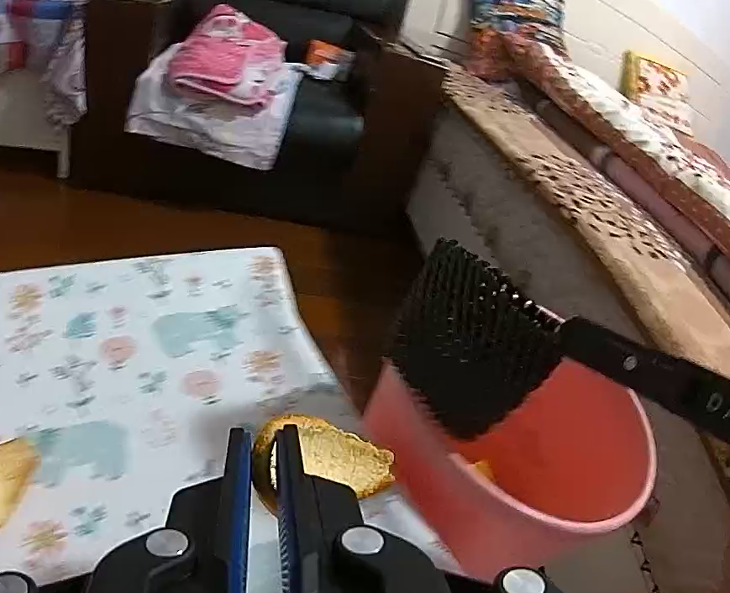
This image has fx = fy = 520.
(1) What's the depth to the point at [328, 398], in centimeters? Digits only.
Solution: 31.4
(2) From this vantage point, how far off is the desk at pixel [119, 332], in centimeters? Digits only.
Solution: 30.2
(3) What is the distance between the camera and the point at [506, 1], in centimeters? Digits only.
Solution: 155.4
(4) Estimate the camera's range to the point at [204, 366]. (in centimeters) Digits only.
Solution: 30.7
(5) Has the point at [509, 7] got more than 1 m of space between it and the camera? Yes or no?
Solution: Yes
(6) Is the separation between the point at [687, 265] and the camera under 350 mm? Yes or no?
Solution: No
